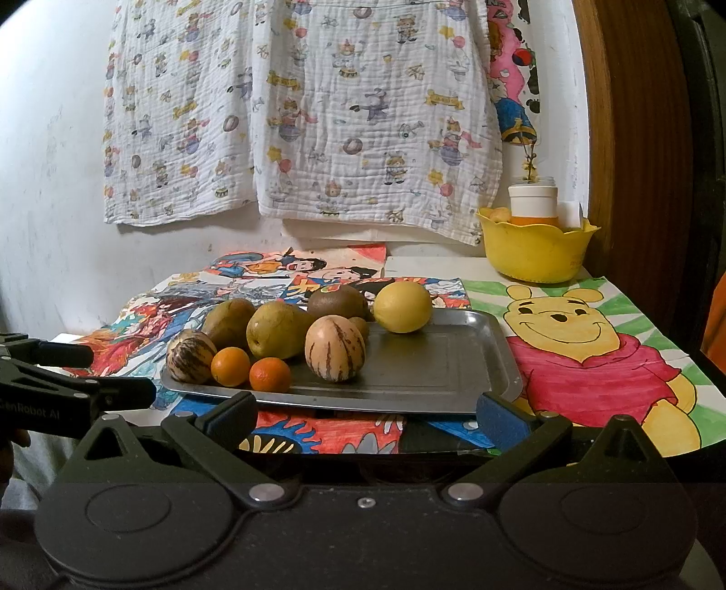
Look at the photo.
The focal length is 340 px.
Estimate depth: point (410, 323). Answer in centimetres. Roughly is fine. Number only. 34
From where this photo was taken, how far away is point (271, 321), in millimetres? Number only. 292
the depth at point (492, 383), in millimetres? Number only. 249
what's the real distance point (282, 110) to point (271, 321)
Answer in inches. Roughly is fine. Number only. 18
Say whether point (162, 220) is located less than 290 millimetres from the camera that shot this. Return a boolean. false
